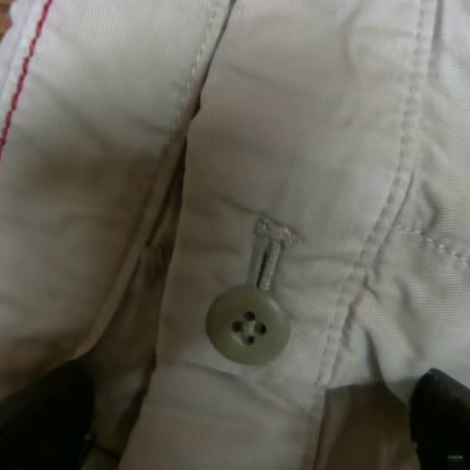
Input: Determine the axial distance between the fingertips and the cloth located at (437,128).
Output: 30mm
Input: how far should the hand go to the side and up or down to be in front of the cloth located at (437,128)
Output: right 44mm, then up 51mm
